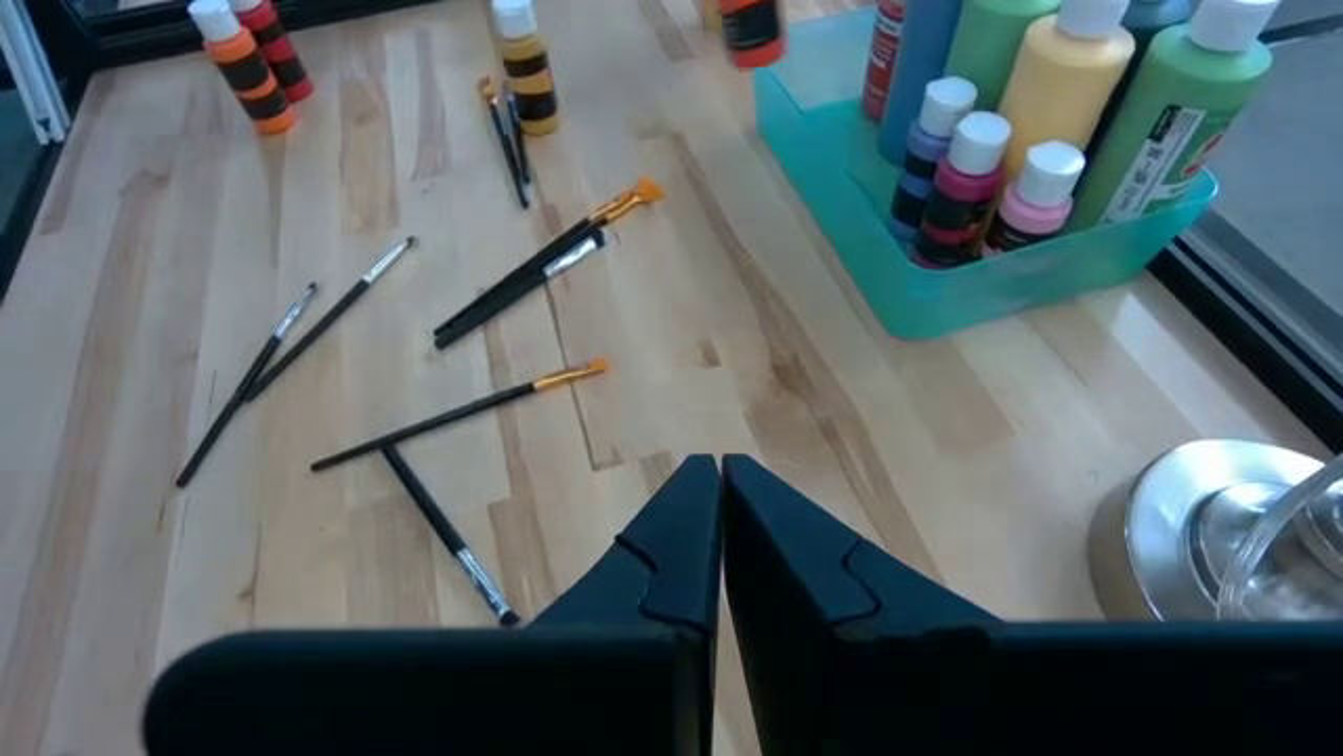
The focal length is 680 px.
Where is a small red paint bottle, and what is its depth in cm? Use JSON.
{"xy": [968, 177], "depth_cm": 35.8}
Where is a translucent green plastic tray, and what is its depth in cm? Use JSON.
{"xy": [930, 303], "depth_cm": 36.2}
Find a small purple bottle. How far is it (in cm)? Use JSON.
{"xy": [949, 93], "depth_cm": 36.8}
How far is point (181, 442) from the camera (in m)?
0.39
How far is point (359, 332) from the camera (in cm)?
42.5
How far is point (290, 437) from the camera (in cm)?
38.3
